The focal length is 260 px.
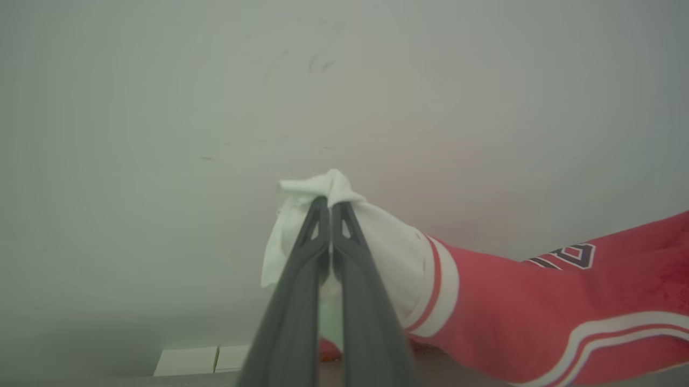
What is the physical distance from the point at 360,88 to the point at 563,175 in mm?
279

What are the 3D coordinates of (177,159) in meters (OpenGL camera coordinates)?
(-0.170, 0.026, -0.269)

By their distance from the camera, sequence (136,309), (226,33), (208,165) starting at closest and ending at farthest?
(226,33) → (208,165) → (136,309)

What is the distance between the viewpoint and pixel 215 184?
0.937ft

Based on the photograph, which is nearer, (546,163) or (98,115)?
(98,115)

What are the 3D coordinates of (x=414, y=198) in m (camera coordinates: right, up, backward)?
(0.085, -0.015, -0.316)

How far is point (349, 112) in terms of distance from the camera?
0.858 ft

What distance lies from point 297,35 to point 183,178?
0.187 m

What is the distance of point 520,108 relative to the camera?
27.5cm

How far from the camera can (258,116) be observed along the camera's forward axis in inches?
10.05

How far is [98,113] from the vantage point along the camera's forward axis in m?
0.240

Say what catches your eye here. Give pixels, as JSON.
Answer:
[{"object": "garment", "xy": [512, 301]}]

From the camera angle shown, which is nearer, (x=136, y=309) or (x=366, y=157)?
(x=366, y=157)

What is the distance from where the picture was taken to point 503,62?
25.1 centimetres

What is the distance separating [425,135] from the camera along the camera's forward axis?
280mm

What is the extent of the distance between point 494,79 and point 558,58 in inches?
2.64

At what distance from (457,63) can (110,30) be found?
1.002 feet

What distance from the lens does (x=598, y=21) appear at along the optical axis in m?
0.241
